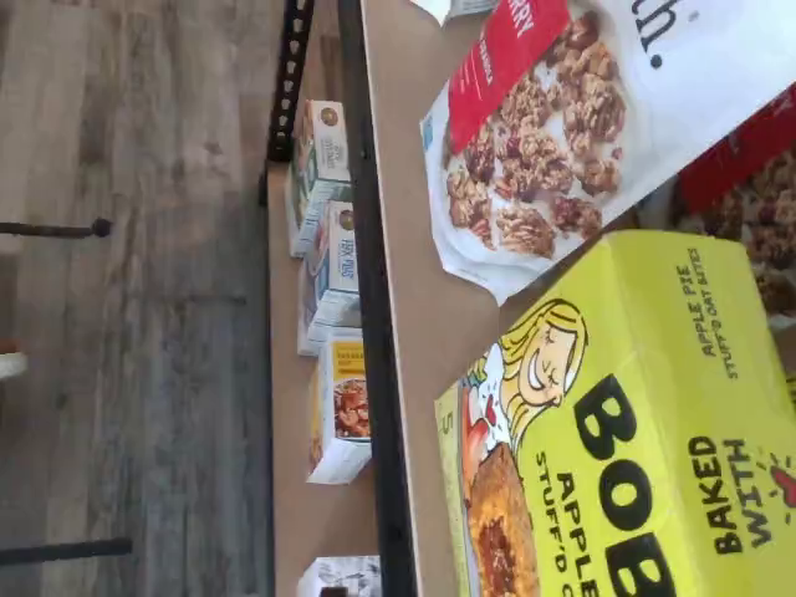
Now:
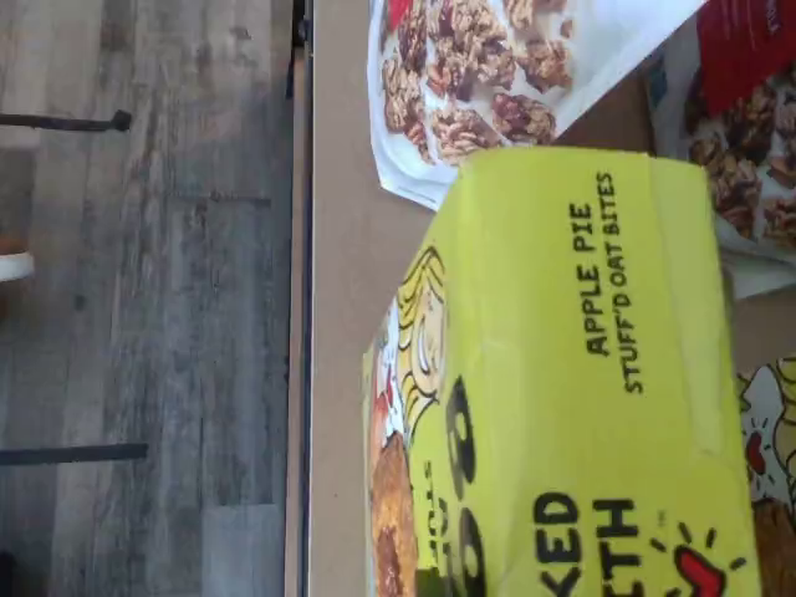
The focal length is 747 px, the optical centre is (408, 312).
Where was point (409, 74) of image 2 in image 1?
[477, 184]
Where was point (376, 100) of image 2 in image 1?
[439, 203]
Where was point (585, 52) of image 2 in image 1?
[629, 169]
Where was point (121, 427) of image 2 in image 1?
[105, 523]
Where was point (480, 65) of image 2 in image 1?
[544, 177]
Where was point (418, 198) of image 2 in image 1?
[473, 278]
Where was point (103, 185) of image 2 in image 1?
[84, 289]
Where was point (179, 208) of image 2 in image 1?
[159, 308]
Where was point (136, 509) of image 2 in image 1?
out of view
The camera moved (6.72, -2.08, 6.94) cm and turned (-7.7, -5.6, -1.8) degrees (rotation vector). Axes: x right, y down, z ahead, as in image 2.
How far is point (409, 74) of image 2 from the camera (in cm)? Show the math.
In image 1: (477, 184)
Lens distortion: small
With the camera's turn undone = (477, 184) rotated by (7.7, 5.6, 1.8) degrees = (561, 78)
Disparity in x = 561 - 409 = 152 px
Pixels from centre = 561 - 408 = 153 px
Depth = (focal length * move right - pixels from centre * move ahead) / disparity = (747 * 6.72 - 153 * 6.94) / 152 = (5019.84 - 1061.82) / 152 = 3958.02 / 152 = 26.0 cm
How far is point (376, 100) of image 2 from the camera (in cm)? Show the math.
In image 1: (439, 203)
Lens distortion: small
With the camera's turn undone = (439, 203) rotated by (7.7, 5.6, 1.8) degrees = (520, 98)
Disparity in x = 520 - 376 = 144 px
Pixels from centre = 520 - 408 = 112 px
Depth = (focal length * move right - pixels from centre * move ahead) / disparity = (747 * 6.72 - 112 * 6.94) / 144 = (5019.84 - 777.28) / 144 = 4242.56 / 144 = 29.5 cm
